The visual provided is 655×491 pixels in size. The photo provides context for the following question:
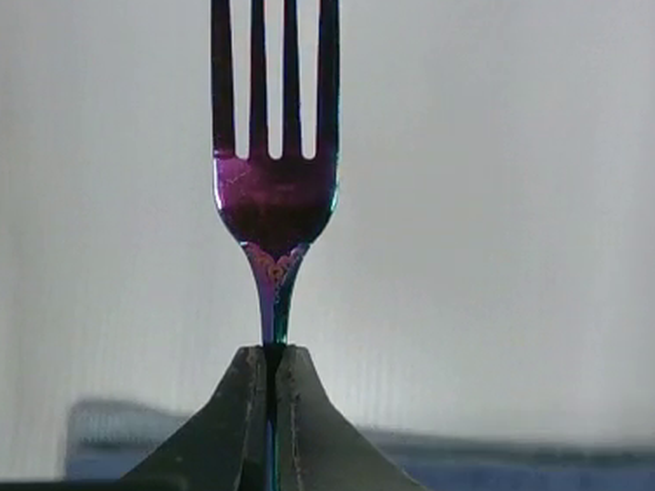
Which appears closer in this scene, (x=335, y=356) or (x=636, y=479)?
(x=335, y=356)

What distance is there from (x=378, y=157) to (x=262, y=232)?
0.212 m

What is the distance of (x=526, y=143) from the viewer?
0.363m

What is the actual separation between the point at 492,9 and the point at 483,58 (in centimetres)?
2.6

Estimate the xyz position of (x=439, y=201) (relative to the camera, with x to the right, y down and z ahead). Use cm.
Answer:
(5.5, -2.2, 34.7)

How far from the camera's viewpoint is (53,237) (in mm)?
290

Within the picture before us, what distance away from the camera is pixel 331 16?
0.482 ft

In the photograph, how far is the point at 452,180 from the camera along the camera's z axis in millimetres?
349

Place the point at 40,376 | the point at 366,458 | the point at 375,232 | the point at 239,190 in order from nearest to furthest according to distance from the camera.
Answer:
the point at 366,458 < the point at 239,190 < the point at 40,376 < the point at 375,232

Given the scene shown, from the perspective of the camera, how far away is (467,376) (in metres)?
0.349

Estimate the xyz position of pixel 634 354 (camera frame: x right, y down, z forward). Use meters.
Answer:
(0.166, 0.059, 0.380)

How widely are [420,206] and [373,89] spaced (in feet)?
0.202

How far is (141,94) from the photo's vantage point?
30.4 cm

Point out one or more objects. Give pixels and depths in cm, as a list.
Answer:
- fork [277,197]: 13.4 cm

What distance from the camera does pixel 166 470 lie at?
0.079m

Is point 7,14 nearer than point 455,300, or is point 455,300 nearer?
point 7,14

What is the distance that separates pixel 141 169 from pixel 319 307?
10.5cm

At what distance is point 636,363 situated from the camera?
380 mm
